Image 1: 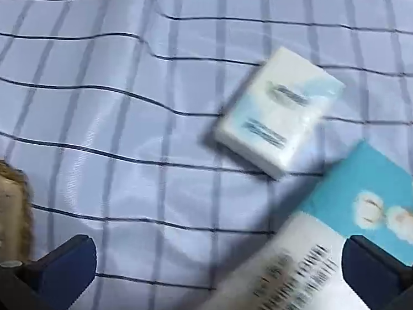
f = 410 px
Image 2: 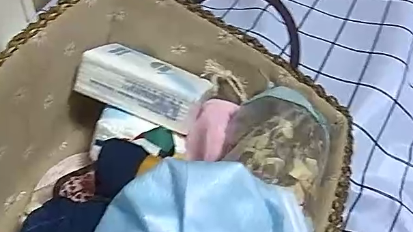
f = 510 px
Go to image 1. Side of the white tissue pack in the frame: right.
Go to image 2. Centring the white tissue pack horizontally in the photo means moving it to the right.
